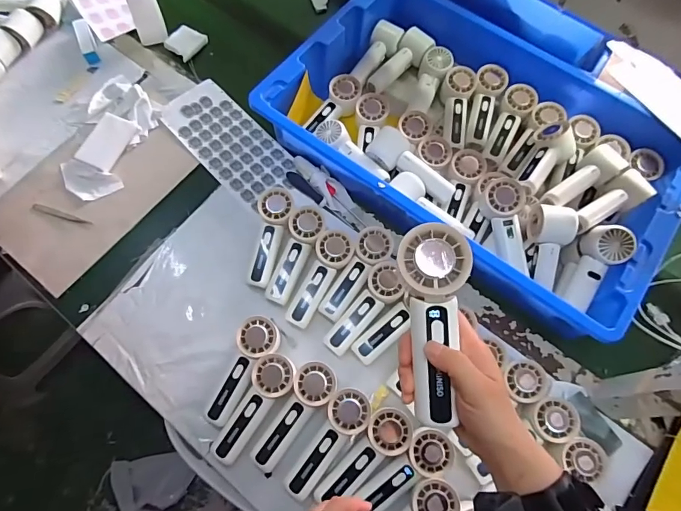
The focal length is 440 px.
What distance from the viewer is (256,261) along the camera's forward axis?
0.680 m

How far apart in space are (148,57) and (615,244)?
3.009ft

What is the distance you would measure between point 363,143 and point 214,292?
14.00 inches

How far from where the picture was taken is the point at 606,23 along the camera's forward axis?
0.321m

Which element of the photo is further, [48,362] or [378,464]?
[48,362]

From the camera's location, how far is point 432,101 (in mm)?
865

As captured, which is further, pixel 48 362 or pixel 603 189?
pixel 48 362

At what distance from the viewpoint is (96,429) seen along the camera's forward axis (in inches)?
51.09

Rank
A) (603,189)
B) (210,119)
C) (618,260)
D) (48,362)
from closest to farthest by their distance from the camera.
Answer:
(618,260)
(603,189)
(210,119)
(48,362)

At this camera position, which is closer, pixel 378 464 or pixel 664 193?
pixel 378 464

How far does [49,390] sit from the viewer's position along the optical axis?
1.312 metres

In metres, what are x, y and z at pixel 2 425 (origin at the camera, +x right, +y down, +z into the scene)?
(-1.041, 0.524, 1.315)

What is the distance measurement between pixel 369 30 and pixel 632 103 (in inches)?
19.27

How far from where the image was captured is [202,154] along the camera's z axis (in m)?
0.789

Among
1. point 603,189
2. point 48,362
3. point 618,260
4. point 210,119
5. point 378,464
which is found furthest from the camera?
point 48,362

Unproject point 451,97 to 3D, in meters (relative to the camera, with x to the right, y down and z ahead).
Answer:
(0.204, -0.293, 0.829)

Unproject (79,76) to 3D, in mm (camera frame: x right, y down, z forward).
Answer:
(-523, -359, 861)

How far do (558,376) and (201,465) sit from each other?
540 mm

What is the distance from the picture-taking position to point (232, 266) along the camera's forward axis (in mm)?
697

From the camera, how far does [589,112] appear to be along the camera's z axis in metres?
0.814

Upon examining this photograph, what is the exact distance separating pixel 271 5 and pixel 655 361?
1.026 metres

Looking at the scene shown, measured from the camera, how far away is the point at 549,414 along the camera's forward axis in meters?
0.608

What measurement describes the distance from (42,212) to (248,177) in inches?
13.96
